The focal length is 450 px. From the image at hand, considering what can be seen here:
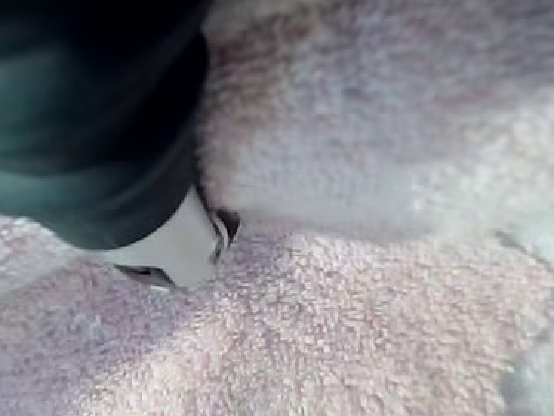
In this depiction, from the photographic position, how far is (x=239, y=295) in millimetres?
115

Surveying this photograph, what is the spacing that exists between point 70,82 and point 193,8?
0.062ft

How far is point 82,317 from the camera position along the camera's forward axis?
114mm

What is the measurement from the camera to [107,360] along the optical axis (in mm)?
114

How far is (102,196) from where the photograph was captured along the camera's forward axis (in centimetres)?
6.6

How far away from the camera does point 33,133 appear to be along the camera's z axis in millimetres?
59

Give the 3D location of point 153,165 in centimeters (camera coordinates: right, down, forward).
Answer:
(-2.0, -0.7, 7.1)

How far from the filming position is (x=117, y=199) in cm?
6.7

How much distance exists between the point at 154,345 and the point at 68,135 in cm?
7.3

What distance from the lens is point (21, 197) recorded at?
0.243 feet

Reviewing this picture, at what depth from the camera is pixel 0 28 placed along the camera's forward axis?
0.051 meters

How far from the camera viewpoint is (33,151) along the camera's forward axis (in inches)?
2.45

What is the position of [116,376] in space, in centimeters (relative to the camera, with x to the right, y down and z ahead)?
(-4.2, 4.4, 11.4)

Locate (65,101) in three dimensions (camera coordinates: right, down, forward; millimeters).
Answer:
(-25, -13, 51)
